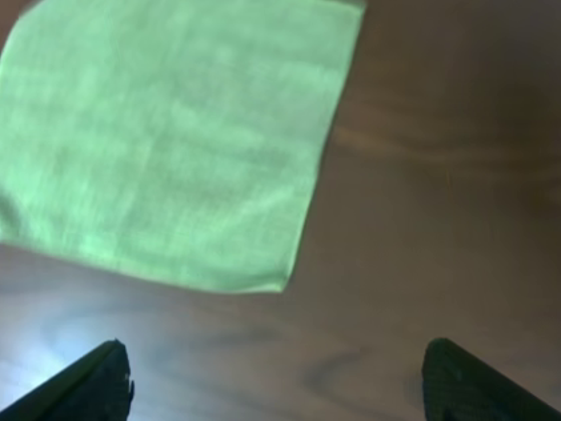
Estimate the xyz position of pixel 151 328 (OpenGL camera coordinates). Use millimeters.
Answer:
(-114, -104, -376)

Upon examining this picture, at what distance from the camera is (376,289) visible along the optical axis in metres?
0.40

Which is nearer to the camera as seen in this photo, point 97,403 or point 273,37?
point 97,403

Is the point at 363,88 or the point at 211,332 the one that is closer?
the point at 211,332

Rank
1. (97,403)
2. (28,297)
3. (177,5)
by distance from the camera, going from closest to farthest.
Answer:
1. (97,403)
2. (28,297)
3. (177,5)

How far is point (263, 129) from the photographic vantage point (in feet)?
1.31

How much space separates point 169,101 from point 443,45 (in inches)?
10.53

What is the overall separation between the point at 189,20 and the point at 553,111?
0.36 metres

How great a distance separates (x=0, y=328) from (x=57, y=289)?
5.8 cm

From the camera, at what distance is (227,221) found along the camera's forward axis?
1.270 feet

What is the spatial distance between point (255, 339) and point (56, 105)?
0.904 feet

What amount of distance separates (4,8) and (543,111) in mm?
519

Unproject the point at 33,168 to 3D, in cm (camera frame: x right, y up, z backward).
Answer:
(-22.0, 3.7, -37.8)

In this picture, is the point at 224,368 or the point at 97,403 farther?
the point at 224,368

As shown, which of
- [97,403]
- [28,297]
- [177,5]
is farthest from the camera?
[177,5]

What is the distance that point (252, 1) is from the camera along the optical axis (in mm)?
409

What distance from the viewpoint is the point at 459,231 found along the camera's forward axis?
1.335 feet

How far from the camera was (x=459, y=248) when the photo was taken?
405mm

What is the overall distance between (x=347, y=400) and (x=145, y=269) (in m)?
0.21

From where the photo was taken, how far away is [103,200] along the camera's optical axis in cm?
38.0

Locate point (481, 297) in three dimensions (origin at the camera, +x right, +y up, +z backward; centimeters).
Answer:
(18.6, -8.1, -40.3)

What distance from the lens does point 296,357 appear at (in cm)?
38.4

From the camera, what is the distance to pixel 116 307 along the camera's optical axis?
1.232ft
